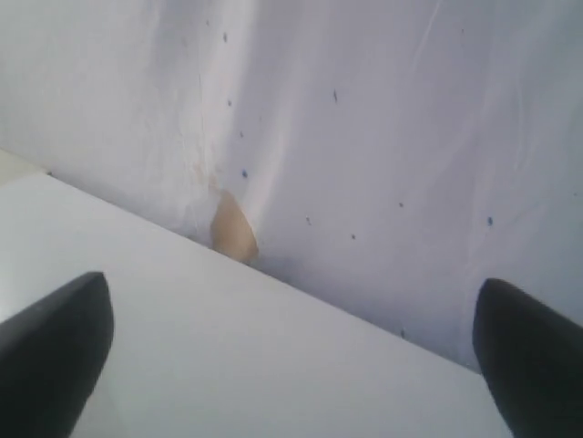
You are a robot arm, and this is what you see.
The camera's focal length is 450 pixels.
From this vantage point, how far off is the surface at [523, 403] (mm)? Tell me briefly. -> 99 millimetres, roughly.
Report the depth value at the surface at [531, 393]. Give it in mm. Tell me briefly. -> Approximately 96 millimetres.
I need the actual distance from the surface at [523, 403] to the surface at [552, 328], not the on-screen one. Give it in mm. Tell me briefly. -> Approximately 21 millimetres.
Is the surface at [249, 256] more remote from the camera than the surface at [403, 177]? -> yes
